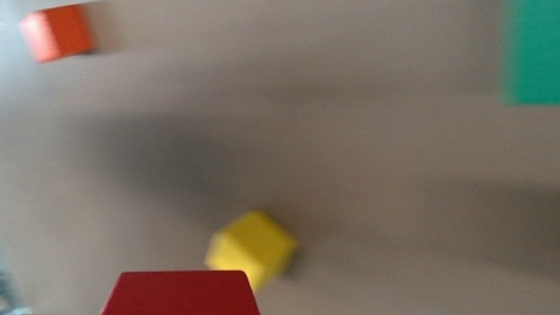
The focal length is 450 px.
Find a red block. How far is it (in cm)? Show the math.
Position in the image: (57, 33)
Opposite edges: (26, 40), (88, 25)
Apparent size = √((88 - 26)² + (40 - 25)²) = 64 px
True size ≈ 7.5 cm
Distance from the camera = focal length × true size / apparent size = 450 × 7.5 / 64 = 52.7 cm
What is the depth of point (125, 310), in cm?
13.8
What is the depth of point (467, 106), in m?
0.252
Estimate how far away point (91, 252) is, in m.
0.771
